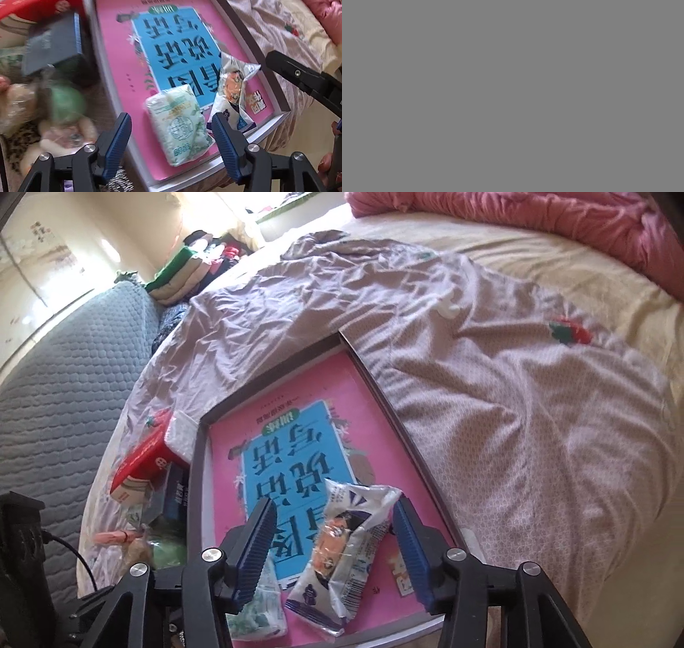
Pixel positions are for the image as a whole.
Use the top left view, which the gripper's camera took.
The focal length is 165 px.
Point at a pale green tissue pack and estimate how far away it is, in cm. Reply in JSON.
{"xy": [183, 127], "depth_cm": 16.0}
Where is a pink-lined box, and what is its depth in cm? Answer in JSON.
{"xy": [121, 36], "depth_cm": 21.8}
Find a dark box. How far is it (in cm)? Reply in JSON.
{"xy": [51, 44], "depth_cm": 13.5}
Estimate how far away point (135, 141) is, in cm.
16.4
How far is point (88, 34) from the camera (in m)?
0.182
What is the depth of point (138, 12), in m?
0.242
